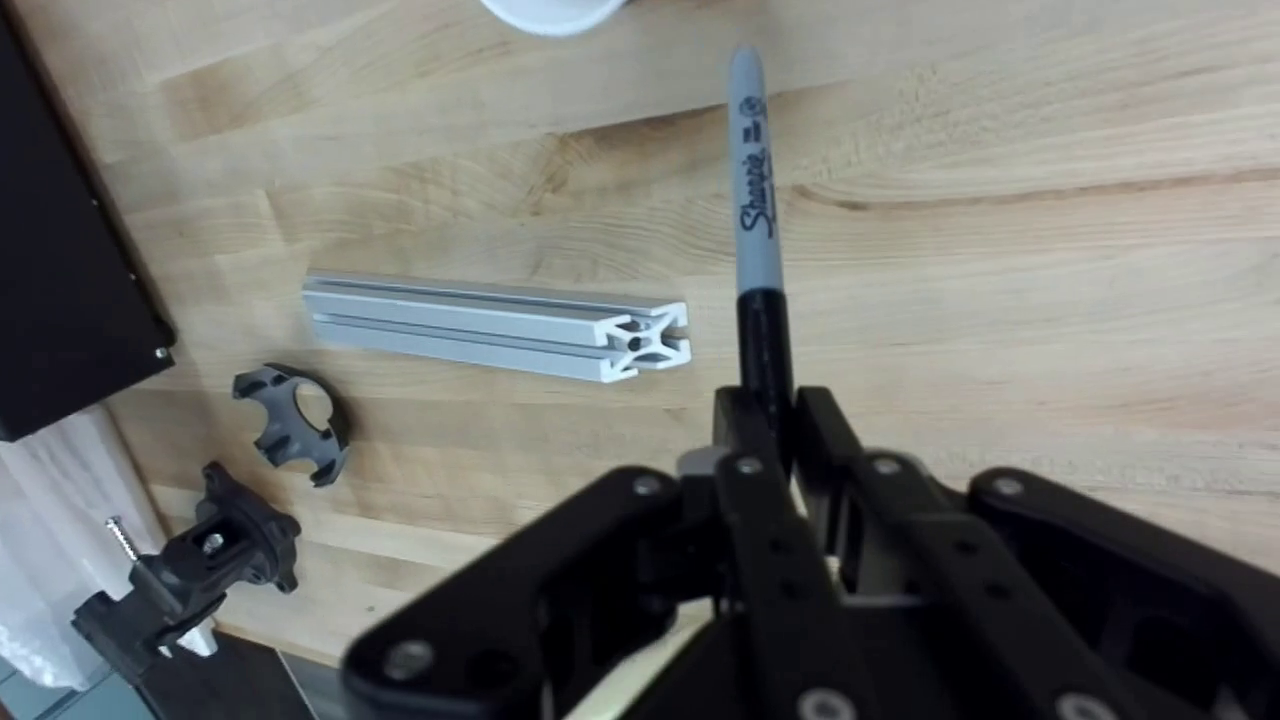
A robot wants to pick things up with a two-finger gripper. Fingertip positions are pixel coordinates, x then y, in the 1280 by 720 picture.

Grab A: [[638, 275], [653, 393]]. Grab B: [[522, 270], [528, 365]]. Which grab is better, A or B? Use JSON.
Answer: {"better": "B", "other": "off_balance"}

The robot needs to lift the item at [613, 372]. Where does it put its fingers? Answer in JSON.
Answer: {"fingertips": [[479, 257], [499, 370]]}

